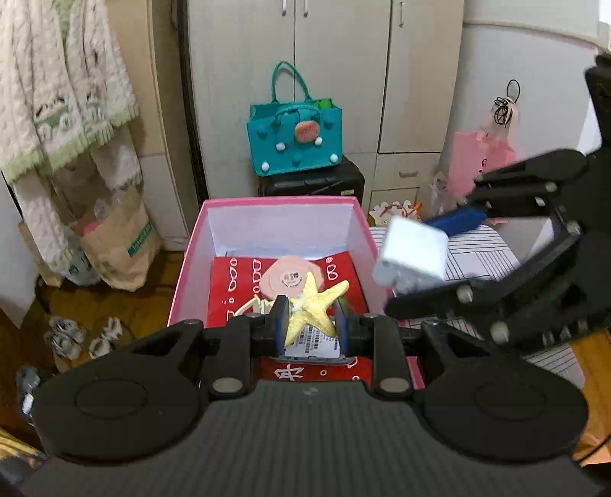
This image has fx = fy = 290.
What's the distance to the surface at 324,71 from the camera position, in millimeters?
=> 882 mm
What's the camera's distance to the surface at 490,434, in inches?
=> 1.5 in
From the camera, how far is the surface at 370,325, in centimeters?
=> 10.2 cm
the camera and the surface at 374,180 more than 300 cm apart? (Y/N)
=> N
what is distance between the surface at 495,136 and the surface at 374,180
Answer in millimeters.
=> 568 mm
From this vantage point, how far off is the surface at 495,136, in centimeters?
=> 80.9 cm
